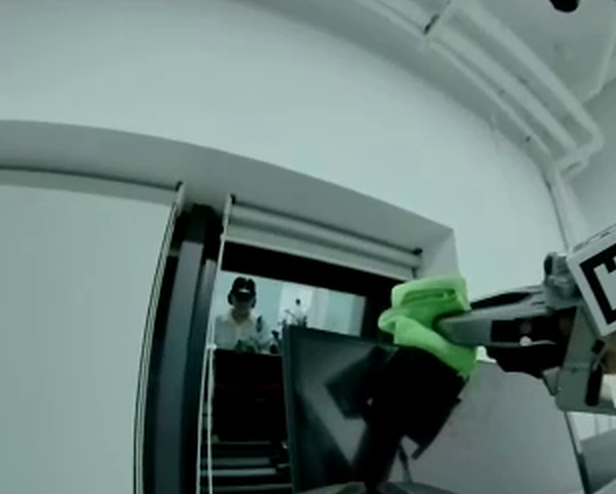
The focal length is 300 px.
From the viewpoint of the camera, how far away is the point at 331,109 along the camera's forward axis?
1.074 meters

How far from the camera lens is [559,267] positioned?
0.699 feet

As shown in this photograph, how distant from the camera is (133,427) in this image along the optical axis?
57.8 centimetres

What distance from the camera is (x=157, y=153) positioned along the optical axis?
80.7 cm

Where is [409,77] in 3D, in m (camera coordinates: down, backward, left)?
(-0.900, -1.491, -0.477)

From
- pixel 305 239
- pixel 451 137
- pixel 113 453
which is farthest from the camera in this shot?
pixel 451 137

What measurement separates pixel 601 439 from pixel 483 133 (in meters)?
1.659

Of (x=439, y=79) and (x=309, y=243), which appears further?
(x=439, y=79)

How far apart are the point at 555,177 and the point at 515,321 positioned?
2.141 meters

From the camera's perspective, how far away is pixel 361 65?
134.3 centimetres

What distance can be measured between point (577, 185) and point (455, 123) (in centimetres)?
123.2

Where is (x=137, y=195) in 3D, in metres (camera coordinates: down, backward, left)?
(-0.163, -0.851, 0.481)

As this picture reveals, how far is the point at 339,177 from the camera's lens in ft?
3.002

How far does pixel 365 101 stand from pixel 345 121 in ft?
0.675

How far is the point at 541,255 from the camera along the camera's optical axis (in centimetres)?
126.2

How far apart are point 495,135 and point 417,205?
113.4 centimetres

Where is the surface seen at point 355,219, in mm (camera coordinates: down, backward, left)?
(-96, -1019, -153)

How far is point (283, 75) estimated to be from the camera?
42.73 inches

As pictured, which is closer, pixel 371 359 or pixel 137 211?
pixel 371 359

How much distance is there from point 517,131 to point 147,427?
2400 millimetres

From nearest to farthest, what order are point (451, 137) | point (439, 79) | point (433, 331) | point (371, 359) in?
point (371, 359)
point (433, 331)
point (451, 137)
point (439, 79)

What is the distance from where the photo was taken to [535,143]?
5.619ft

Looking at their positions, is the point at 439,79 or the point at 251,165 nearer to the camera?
the point at 251,165
